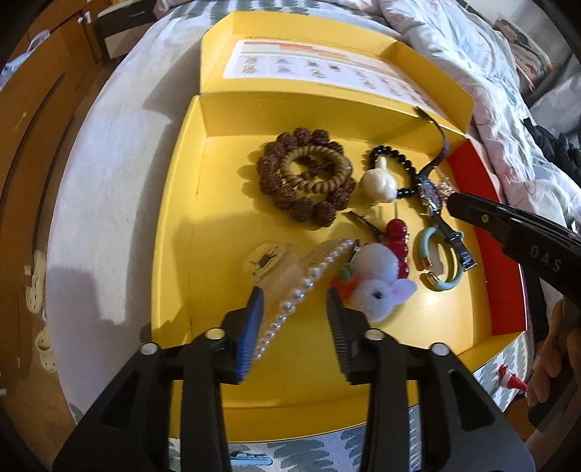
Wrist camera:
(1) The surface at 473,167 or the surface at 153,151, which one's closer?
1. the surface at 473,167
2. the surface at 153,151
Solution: 2.
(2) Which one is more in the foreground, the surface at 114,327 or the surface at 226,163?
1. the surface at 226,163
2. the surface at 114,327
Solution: 2.
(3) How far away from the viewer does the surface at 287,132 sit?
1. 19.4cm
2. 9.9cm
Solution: 1.
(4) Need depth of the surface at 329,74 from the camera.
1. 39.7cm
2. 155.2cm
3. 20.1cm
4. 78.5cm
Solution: 3.
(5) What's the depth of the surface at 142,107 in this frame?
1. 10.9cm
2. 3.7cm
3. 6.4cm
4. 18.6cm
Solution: 4.
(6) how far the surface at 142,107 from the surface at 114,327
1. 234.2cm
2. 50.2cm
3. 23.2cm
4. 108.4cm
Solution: 3.
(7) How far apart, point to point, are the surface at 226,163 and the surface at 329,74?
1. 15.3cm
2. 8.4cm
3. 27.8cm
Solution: 1.
